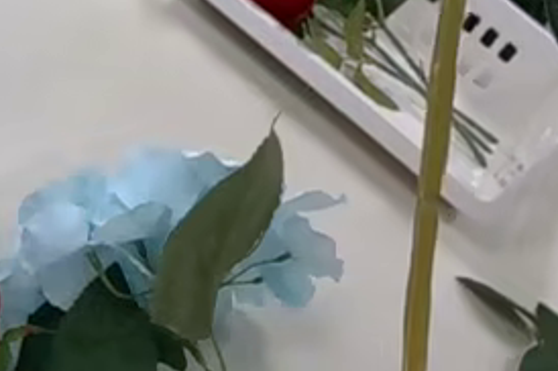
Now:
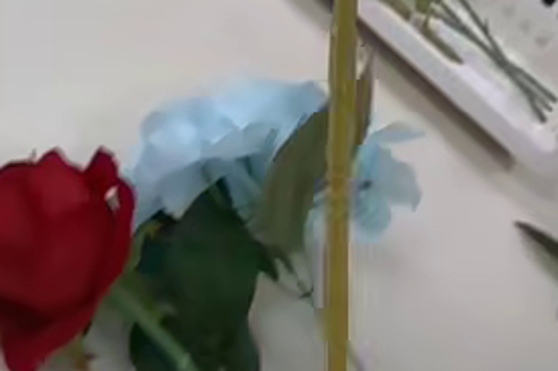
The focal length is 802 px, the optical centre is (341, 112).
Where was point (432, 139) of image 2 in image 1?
[365, 194]
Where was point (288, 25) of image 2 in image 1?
[209, 78]
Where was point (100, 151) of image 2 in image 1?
out of view
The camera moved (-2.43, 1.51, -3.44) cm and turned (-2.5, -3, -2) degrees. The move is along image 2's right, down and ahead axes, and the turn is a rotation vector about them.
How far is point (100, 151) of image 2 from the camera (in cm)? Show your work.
Match in image 1: out of view, so can't triangulate
Estimated depth ≈ 35.6 cm
